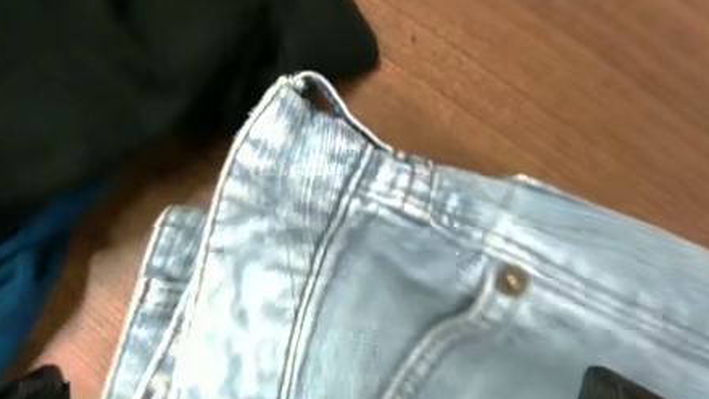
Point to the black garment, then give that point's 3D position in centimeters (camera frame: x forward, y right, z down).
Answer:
(21,63), at (16.5, -10.9, -4.4)

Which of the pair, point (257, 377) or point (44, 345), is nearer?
point (257, 377)

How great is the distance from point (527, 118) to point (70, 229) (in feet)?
0.718

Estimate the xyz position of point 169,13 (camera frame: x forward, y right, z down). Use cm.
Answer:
(17.6, -6.3, -6.4)

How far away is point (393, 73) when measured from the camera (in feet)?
0.865

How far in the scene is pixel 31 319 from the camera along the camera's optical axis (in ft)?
0.612

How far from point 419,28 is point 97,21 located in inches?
6.35

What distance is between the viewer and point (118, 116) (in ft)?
0.584

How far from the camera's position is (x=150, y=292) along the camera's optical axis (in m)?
0.192

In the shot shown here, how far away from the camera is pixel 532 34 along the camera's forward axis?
28.5cm

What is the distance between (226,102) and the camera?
0.202 m

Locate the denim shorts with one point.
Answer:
(456, 320)

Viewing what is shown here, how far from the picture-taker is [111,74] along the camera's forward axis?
0.174 metres

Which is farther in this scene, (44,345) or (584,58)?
(584,58)

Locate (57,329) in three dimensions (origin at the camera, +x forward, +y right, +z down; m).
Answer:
(0.204, -0.121, 0.053)

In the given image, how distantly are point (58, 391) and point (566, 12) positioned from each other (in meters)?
0.299

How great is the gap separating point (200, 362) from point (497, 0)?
0.780ft

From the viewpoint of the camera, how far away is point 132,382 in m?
0.191

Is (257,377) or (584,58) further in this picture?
(584,58)
